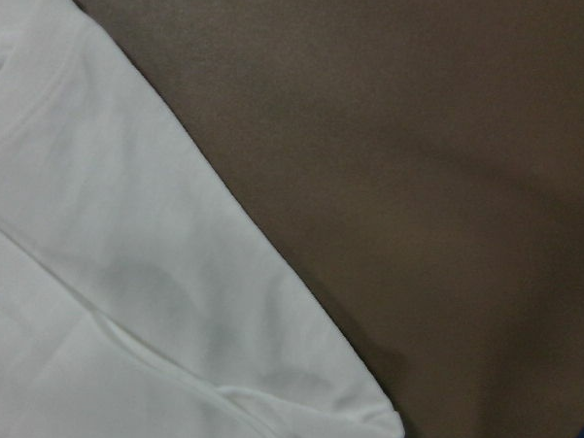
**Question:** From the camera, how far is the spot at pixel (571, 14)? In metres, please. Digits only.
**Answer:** 0.141

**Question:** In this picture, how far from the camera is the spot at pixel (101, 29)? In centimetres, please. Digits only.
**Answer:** 17.7

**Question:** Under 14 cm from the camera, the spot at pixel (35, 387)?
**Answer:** No

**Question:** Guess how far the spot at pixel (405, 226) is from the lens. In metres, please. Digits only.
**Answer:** 0.150

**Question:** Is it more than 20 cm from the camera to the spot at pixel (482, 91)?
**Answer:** No

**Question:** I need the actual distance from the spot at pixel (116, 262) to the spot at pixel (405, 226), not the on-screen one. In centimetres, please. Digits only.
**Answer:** 10.8

